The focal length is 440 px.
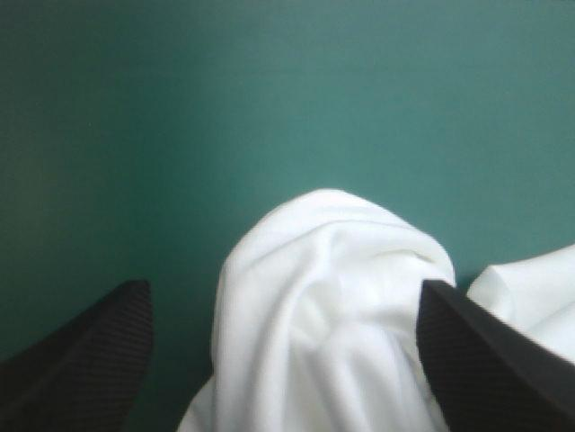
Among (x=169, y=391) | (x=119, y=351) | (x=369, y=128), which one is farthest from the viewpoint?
(x=369, y=128)

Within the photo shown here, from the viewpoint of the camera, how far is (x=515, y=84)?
0.267m

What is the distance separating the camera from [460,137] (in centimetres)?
24.7

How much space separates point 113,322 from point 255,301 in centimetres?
6.0

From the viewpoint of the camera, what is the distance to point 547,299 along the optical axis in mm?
213

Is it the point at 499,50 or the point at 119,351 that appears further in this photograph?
the point at 499,50

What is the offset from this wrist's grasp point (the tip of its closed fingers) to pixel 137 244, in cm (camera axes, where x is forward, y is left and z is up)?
(8.4, 6.9, 0.8)

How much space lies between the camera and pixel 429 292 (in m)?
0.110

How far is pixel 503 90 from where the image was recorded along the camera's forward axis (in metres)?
0.264

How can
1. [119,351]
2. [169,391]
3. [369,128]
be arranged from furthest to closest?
1. [369,128]
2. [169,391]
3. [119,351]

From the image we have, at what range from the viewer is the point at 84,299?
0.632 feet

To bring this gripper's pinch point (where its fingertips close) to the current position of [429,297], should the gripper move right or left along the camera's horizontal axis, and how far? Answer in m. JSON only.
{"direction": "right", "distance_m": 0.034}

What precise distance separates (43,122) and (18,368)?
0.585ft

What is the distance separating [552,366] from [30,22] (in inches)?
11.10

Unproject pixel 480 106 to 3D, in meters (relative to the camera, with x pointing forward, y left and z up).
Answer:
(0.257, -0.113, 0.050)

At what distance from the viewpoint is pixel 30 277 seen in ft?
0.636

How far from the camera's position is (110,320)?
94mm

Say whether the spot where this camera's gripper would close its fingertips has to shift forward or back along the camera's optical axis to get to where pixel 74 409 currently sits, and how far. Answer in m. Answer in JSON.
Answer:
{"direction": "back", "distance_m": 0.041}

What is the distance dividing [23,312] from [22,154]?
3.00 inches

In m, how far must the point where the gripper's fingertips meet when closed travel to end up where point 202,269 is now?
0.091

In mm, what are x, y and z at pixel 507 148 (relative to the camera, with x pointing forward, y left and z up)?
(247, -123, 25)

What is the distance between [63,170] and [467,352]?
0.194 meters

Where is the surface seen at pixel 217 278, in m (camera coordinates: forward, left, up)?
(0.202, 0.030, -0.038)

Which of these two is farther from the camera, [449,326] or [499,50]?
[499,50]

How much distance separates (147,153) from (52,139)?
0.046 m

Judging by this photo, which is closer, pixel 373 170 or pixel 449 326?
pixel 449 326

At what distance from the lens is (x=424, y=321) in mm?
115
